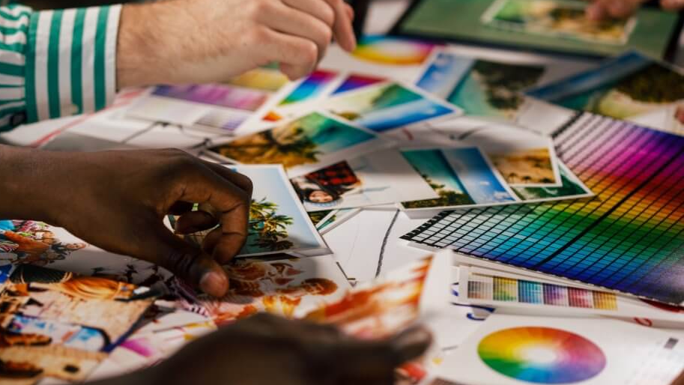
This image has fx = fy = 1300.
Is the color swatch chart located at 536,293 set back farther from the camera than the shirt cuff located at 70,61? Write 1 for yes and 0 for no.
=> 0
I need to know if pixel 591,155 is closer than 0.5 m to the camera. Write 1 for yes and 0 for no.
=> 0
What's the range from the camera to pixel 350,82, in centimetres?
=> 104.5 cm.
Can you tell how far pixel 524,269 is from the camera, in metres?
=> 0.786 m.
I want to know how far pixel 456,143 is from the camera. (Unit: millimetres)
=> 945 mm.
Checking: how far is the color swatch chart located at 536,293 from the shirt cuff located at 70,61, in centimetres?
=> 38.1 cm.
